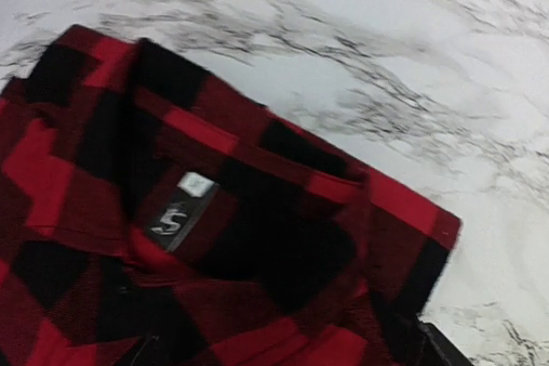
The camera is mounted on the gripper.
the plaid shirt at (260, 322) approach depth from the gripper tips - 4 cm
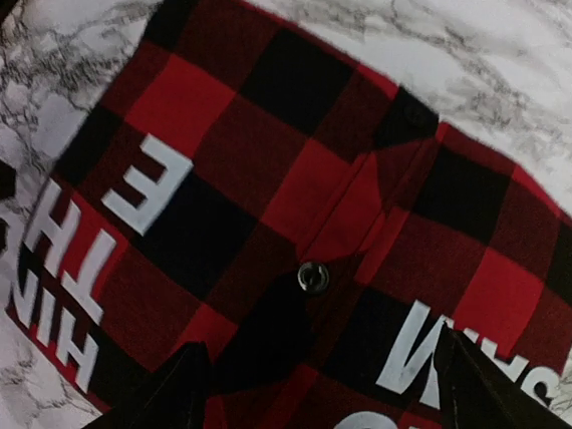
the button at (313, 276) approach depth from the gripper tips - 4 cm
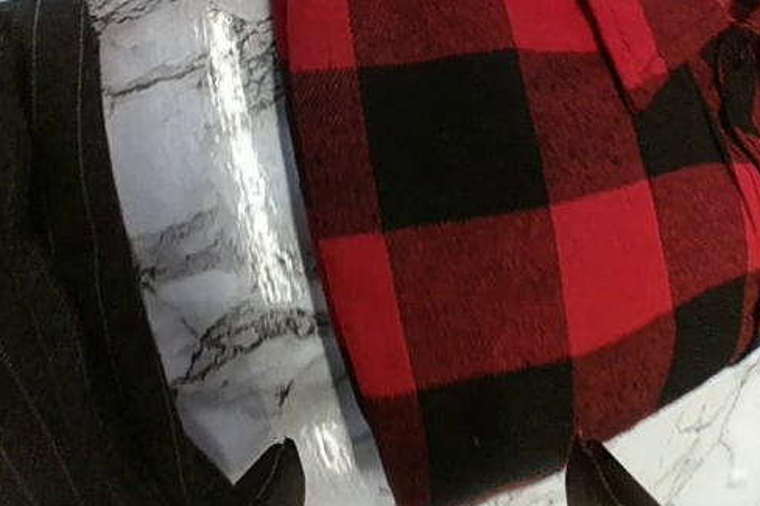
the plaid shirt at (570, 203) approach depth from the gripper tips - 5 cm
